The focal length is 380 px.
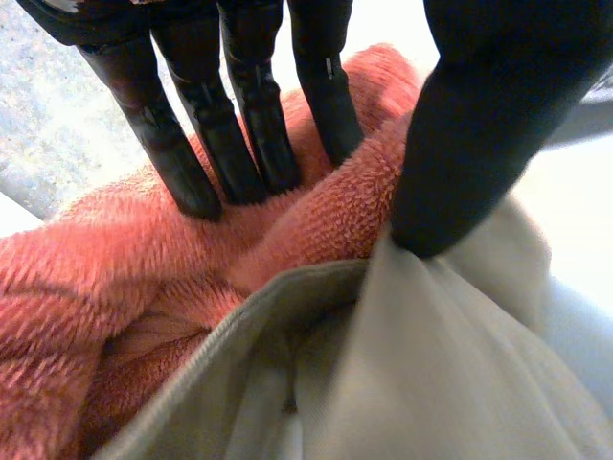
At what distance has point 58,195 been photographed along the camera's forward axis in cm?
56.2

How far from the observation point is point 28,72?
48.9 centimetres

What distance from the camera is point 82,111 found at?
1.730ft

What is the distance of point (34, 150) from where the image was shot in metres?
0.53

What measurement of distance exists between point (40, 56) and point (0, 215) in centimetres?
22.3

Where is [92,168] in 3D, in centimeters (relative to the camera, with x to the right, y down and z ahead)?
(-32.3, -9.8, 56.1)

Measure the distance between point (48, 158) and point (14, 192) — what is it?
7.1cm

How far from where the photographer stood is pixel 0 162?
1.709ft

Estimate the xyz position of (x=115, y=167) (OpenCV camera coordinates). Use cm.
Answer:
(-29.3, -10.1, 57.1)

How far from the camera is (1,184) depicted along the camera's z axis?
53.2 cm

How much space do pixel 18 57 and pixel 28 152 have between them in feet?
0.40

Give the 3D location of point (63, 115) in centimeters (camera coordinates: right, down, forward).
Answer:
(-34.1, -16.5, 52.1)

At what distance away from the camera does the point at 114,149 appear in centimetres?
56.0

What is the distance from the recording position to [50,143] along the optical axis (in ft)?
1.74

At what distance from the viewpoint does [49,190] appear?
555 mm
